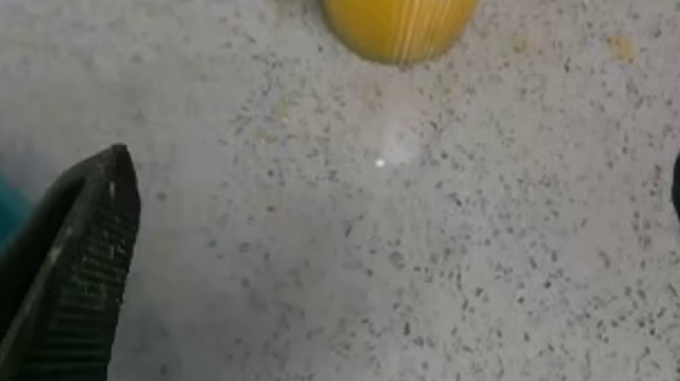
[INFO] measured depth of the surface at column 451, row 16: 29 cm
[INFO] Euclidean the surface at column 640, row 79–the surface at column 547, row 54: 4 cm
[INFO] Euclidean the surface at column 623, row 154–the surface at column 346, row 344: 15 cm
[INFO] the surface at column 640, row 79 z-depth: 33 cm
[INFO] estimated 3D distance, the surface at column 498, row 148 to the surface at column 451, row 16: 6 cm
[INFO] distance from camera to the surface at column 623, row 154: 32 cm
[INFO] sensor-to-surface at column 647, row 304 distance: 30 cm
